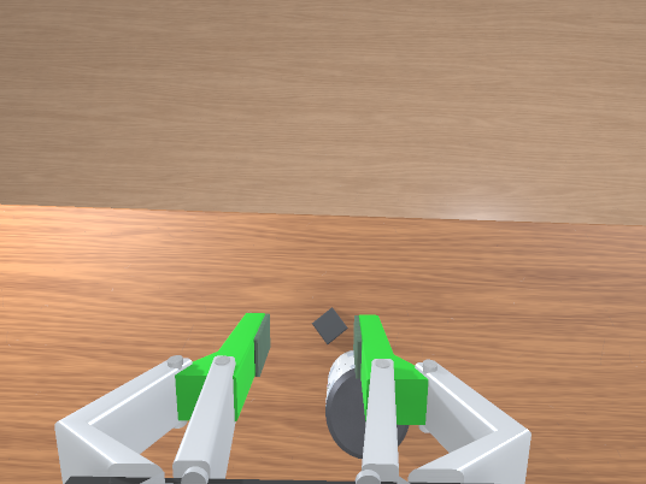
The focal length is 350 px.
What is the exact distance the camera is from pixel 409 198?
130.9cm

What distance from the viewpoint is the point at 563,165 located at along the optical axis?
1310mm

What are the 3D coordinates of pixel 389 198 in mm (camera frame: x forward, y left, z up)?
(1312, -263, 172)

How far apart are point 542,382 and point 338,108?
1237 millimetres

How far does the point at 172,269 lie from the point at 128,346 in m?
0.10

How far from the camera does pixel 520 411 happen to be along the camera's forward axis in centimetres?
38.1

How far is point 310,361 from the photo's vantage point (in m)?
0.40

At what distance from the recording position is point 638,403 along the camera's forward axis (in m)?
0.38

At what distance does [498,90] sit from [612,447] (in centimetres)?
138.4

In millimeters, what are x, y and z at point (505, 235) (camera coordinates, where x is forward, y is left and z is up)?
(416, -225, 9)

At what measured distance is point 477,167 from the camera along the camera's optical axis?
4.334 ft

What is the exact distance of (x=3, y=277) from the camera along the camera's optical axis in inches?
16.93

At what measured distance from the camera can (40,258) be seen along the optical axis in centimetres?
43.3
